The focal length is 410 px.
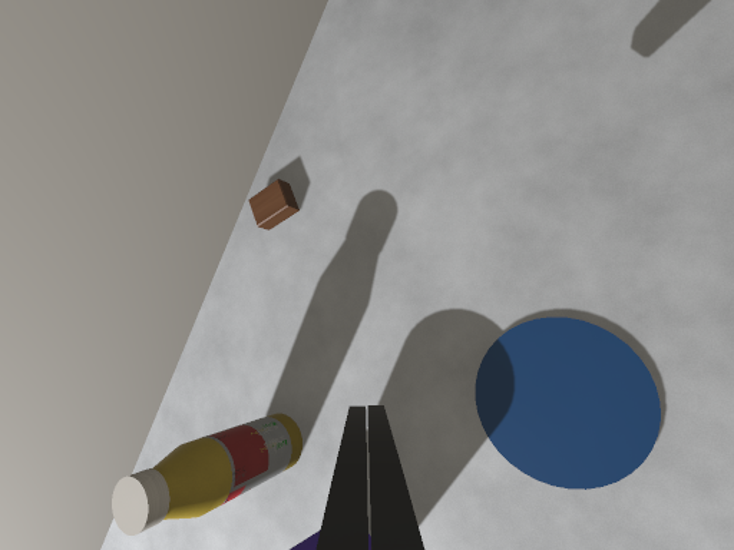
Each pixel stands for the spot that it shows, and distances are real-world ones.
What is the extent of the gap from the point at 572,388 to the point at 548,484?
0.062 meters

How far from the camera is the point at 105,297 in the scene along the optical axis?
2.012ft

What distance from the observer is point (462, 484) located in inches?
10.75

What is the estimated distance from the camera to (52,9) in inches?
16.90

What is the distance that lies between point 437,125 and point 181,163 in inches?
18.33

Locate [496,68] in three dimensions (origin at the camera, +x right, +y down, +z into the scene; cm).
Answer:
(9.2, -14.7, 29.0)

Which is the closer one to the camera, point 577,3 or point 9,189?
point 577,3

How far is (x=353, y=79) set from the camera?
0.342m

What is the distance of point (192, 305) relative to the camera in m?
0.762

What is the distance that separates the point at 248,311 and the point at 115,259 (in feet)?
1.174

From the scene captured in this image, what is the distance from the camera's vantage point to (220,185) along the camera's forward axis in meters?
0.698

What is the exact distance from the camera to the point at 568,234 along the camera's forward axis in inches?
10.24

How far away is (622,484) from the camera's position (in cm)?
23.5

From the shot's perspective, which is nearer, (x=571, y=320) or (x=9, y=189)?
(x=571, y=320)

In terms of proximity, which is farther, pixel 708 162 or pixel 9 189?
pixel 9 189

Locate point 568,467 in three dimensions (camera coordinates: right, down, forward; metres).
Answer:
(0.120, 0.115, 0.244)

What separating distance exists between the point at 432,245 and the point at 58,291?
1.750 ft

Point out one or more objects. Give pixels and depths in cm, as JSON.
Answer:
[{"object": "block", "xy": [273, 205], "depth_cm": 34.4}, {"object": "coaster", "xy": [568, 403], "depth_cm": 24.7}, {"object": "bottle", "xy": [207, 473], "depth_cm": 24.6}]
